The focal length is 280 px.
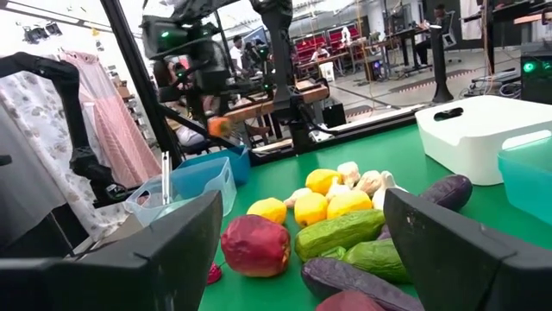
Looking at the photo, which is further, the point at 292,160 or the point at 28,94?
the point at 28,94

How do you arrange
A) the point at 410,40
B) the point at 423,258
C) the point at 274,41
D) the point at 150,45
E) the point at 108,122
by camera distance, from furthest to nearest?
1. the point at 410,40
2. the point at 108,122
3. the point at 274,41
4. the point at 150,45
5. the point at 423,258

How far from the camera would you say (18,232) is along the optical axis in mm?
2627

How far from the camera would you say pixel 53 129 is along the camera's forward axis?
3149mm

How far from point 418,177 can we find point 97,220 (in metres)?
3.744

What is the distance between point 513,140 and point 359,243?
256 millimetres

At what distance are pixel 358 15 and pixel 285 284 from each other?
4.959 meters

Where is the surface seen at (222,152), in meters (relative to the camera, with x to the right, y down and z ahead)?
(-0.154, -0.007, 0.795)

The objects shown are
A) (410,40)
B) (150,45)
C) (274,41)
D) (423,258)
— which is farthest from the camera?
(410,40)

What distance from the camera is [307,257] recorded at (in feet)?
1.125

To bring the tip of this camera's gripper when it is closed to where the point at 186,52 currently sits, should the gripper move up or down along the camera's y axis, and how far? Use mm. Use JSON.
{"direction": "up", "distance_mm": 206}

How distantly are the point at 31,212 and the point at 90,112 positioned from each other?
1329mm

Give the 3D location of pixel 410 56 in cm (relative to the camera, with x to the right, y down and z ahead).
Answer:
(215.4, -159.7, 463.0)

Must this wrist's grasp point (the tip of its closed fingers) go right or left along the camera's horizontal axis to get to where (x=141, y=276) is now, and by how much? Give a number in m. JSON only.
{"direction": "left", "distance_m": 0.037}

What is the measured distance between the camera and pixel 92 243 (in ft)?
10.748

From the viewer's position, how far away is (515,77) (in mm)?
3364

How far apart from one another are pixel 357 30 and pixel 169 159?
4559mm

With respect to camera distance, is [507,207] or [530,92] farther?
[530,92]

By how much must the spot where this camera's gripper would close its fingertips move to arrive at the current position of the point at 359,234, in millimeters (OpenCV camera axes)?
(85, 76, 230)

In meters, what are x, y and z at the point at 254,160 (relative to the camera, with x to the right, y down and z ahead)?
(-0.072, 0.015, 0.843)

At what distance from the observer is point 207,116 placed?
57.0 centimetres

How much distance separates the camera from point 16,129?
2.879 m

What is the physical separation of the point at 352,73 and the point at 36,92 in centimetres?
428.1

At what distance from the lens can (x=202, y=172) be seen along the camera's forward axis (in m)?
0.697

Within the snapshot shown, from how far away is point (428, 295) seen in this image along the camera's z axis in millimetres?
83

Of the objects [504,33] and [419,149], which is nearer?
[419,149]

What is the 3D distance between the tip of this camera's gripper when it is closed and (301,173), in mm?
570
